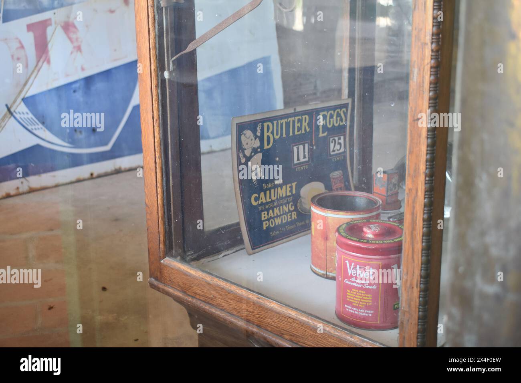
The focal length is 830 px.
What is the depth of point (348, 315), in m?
1.397
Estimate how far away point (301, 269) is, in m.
1.584
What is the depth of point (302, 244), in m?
1.657
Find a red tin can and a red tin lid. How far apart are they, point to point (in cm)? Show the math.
Red tin can: at (368, 273), depth ≈ 137.2 cm
Red tin lid: at (370, 237), depth ≈ 138.5 cm
Difference across the image ≈ 5.9 cm
Depth difference = 138.5 - 137.2 = 1.3 cm
Distance = sqrt(difference across the image^2 + depth difference^2) = sqrt(5.9^2 + 1.3^2) = 6.0 cm
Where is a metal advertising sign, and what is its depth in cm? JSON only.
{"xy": [287, 168], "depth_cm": 164.5}
